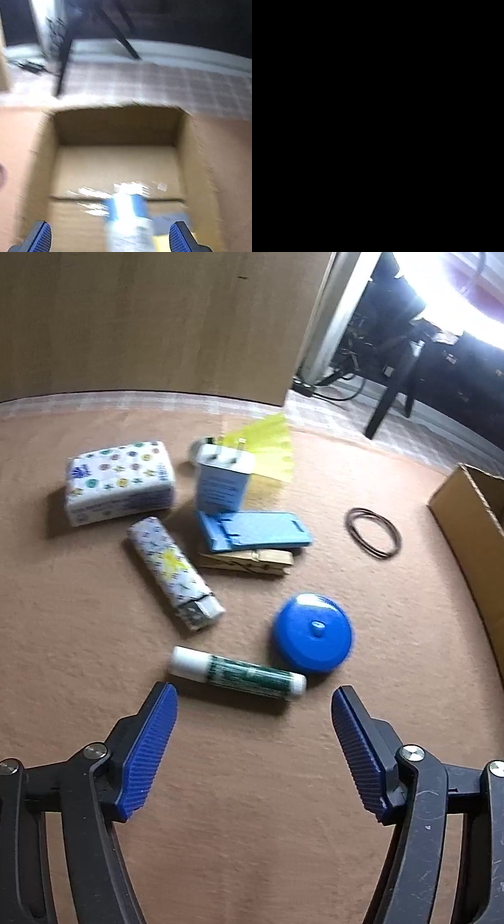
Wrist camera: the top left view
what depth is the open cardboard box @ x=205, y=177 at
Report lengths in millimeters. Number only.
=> 202
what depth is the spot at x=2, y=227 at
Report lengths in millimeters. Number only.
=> 213
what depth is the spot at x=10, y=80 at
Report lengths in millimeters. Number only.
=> 395
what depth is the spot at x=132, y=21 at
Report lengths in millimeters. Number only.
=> 447
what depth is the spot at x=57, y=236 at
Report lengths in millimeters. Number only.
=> 208
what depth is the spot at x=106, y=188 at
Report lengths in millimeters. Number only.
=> 249
